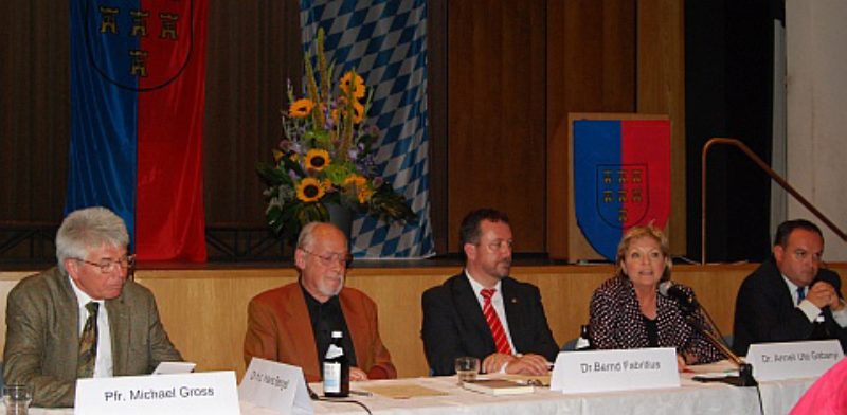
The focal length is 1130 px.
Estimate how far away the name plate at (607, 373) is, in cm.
337.5
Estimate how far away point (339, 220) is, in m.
5.566
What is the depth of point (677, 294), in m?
3.619
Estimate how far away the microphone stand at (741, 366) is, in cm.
352.9
